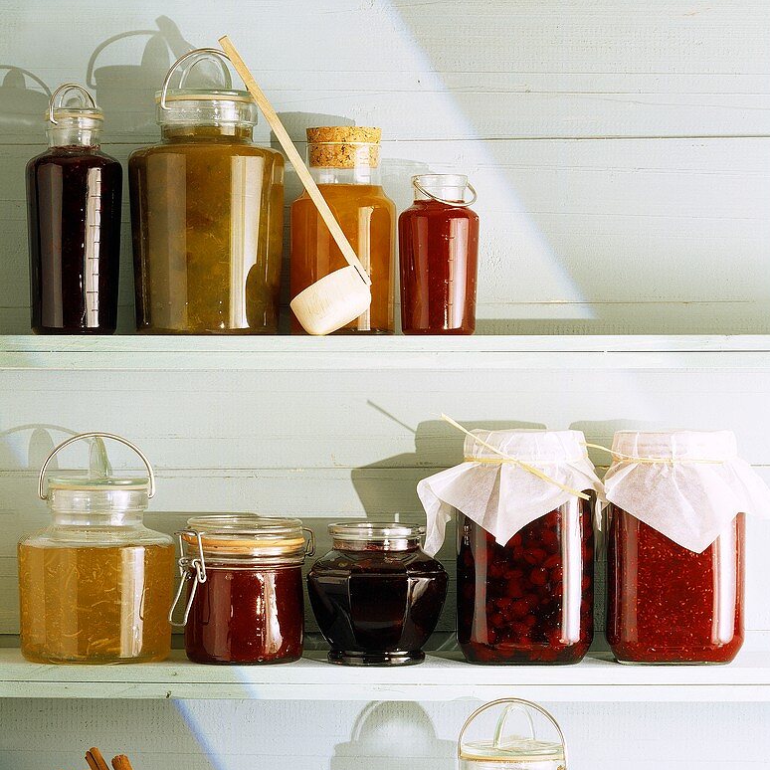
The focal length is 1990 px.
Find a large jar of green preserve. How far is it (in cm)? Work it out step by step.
Position in the image: (206, 212)
Endpoints: (202, 48), (210, 332)
Apparent size = sqrt((210 - 202)^2 + (332 - 48)^2) = 284 px
Real size: about 25.1 cm
Depth = focal length * real size / apparent size = 1990 * 25.1 / 284 = 175.9 cm
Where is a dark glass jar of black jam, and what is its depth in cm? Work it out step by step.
Position in the image: (74, 223)
Endpoints: (72, 83), (76, 332)
Apparent size = sqrt((76 - 72)^2 + (332 - 83)^2) = 249 px
Real size: about 22.3 cm
Depth = focal length * real size / apparent size = 1990 * 22.3 / 249 = 178.2 cm
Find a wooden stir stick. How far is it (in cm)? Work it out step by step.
Position in the image: (338, 285)
Endpoints: (227, 37), (347, 323)
Apparent size = sqrt((347 - 227)^2 + (323 - 37)^2) = 310 px
Real size: about 27.3 cm
Depth = focal length * real size / apparent size = 1990 * 27.3 / 310 = 175.2 cm
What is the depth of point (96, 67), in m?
1.867
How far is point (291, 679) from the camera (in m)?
1.728
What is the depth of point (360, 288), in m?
1.745
